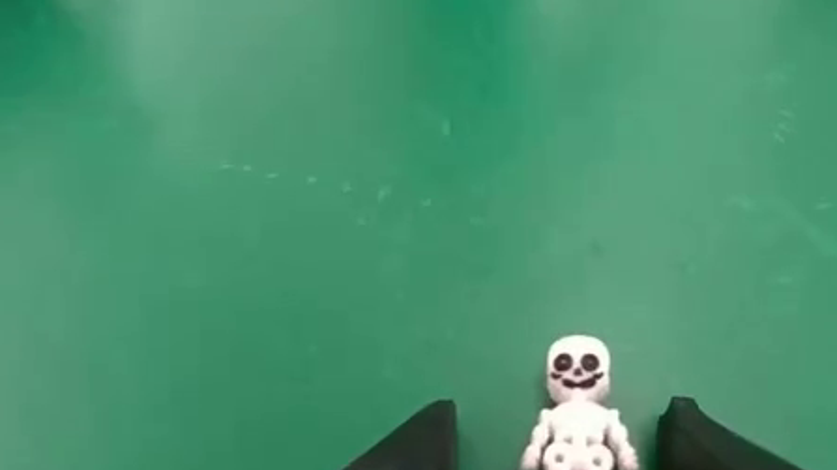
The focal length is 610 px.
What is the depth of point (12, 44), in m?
0.151
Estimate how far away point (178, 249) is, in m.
0.125
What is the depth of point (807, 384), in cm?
11.6
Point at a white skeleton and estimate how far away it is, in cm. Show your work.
Position in the image: (579, 431)
Opposite edges: (521, 455), (624, 427)
Size in pixels = √((624 − 521)² + (455 − 427)²) = 107 px
Physical size ≈ 1.8 cm
Depth = focal length × physical size ÷ size in pixels = 610 × 1.8 ÷ 107 = 10.3 cm
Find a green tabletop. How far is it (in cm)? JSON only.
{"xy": [274, 210], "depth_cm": 13.0}
